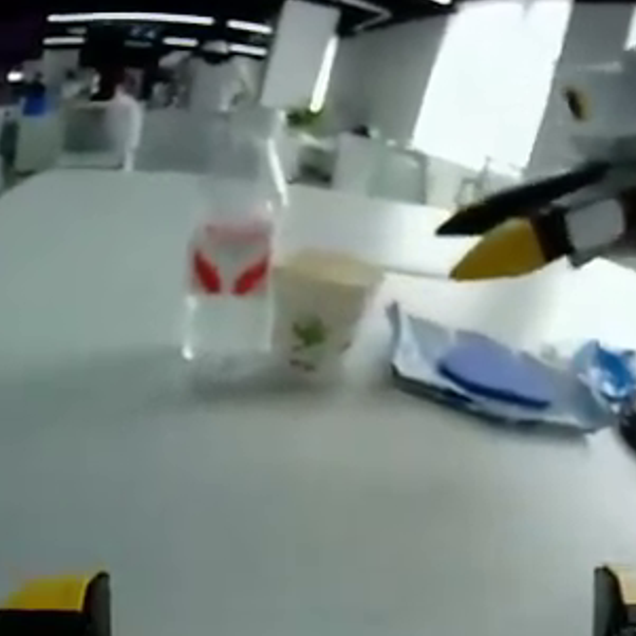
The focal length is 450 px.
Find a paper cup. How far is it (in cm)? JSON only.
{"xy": [322, 288], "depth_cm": 26.5}
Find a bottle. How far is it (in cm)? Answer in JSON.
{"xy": [227, 307], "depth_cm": 26.1}
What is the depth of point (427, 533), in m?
0.23
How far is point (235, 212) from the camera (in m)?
0.23
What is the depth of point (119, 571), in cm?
16.3
